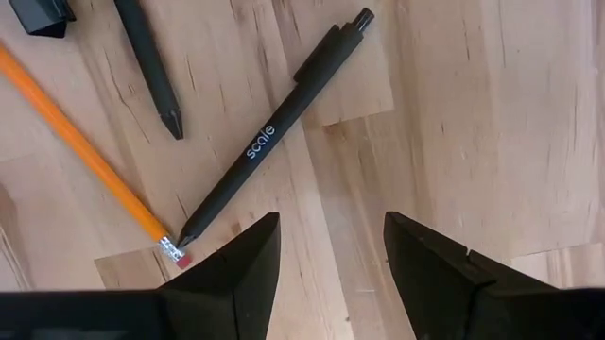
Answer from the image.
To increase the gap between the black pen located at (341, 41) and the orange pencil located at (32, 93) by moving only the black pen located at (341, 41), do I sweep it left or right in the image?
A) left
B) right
B)
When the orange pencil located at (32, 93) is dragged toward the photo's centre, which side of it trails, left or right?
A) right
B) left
B)
